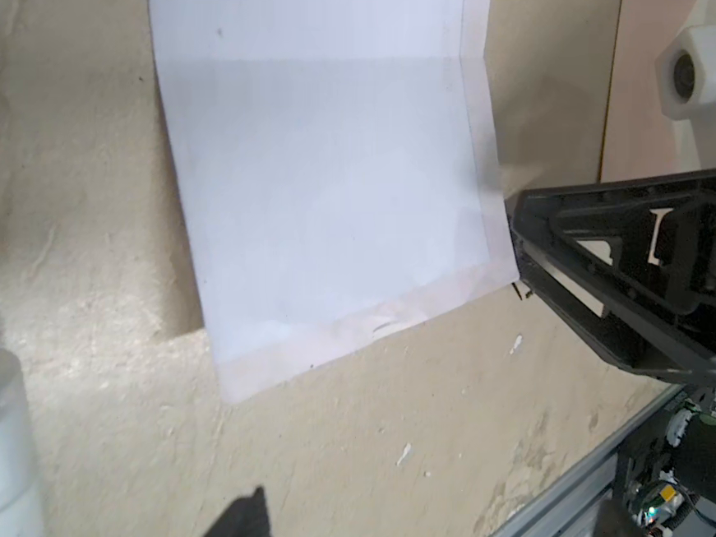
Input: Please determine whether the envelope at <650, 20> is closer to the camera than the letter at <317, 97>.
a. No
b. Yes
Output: a
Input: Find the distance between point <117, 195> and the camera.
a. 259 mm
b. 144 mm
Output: b
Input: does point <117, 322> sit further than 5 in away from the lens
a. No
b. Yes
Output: b
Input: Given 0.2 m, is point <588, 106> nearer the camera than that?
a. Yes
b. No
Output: b
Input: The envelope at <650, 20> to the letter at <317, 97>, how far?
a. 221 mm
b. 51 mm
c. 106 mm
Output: a
